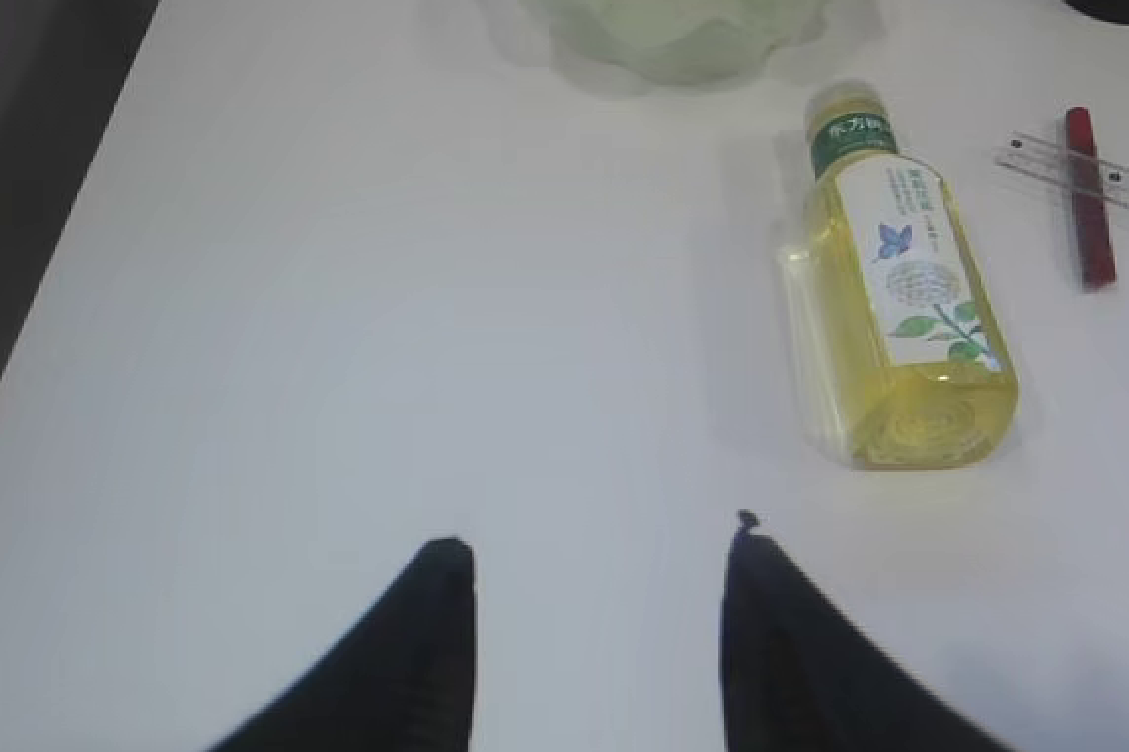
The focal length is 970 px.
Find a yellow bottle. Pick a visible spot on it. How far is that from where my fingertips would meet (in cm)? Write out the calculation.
Where the fingertips would meet: at (600, 605), depth: about 12.0 cm
Yellow bottle: at (901, 287), depth: about 38.9 cm
Forward = object depth - fingertip depth = 38.9 - 12.0 = 26.9 cm
Right of the fingertips: about 12.5 cm
Down from the fingertips: about -5.7 cm
Distance = sqrt(forward^2 + right^2 + down^2) = sqrt(26.9^2 + 12.5^2 + (-5.7)^2) = 30.2 cm
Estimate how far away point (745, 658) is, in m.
0.10
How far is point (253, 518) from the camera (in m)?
0.40
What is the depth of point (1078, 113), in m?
0.53
